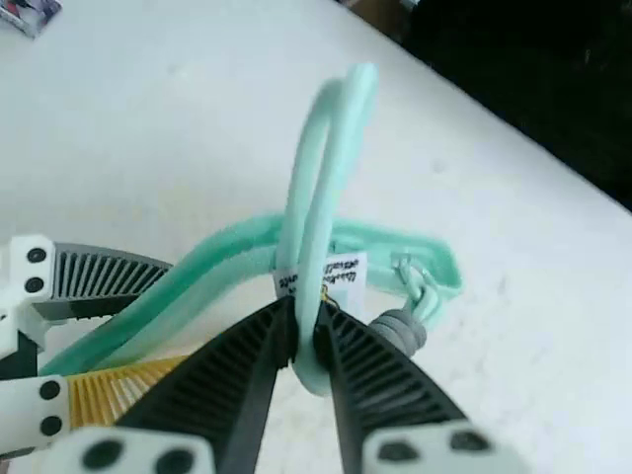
The actual distance between point x=499, y=336 and point x=4, y=172 is close to 17.4 inches.
The actual distance between point x=553, y=388 and point x=203, y=337 is close to 11.4 inches.
The actual distance between point x=514, y=115 and point x=354, y=345 is close to 22.9 inches.
Point x=499, y=336 has a depth from the camera of 15.3 inches.
Of the pair point x=514, y=115 and point x=4, y=172, the one farther out is point x=514, y=115.
From the lens, point x=203, y=337 is about 13.5 inches away.
The z-distance from the camera to point x=81, y=229 is 14.3 inches.
Of point x=354, y=345 and point x=553, y=388, the one sitting further away is point x=553, y=388.
